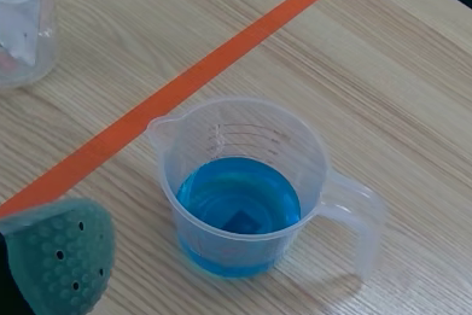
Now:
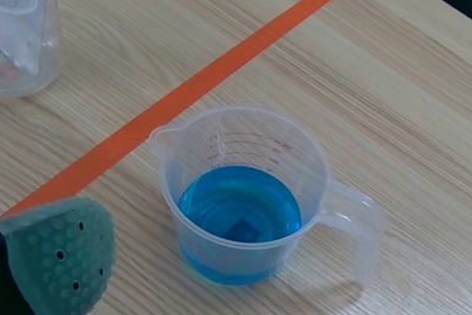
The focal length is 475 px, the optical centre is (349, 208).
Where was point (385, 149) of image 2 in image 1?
[385, 140]
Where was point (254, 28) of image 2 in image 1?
[253, 18]
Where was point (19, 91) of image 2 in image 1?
[16, 81]
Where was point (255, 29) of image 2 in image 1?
[254, 19]
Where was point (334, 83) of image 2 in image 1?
[334, 74]
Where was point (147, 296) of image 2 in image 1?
[147, 288]
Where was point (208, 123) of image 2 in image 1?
[206, 114]
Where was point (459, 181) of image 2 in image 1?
[459, 173]
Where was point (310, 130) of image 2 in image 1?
[310, 122]
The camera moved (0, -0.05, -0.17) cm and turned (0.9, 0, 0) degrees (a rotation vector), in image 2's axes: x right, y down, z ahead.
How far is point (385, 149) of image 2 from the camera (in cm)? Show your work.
Match in image 1: (385, 140)
Lens distortion: small
Without the rotation = (385, 140) rotated by (-0.9, 0, 0) degrees = (385, 148)
Shift in y = 148 - 149 = -1 px, too small to triangulate
Estimated depth ≈ 41.9 cm
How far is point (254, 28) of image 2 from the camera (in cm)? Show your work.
Match in image 1: (253, 18)
Lens distortion: small
Without the rotation = (253, 18) rotated by (-0.9, 0, 0) degrees = (254, 27)
Shift in y = 27 - 28 = -1 px, too small to triangulate
Estimated depth ≈ 44.6 cm
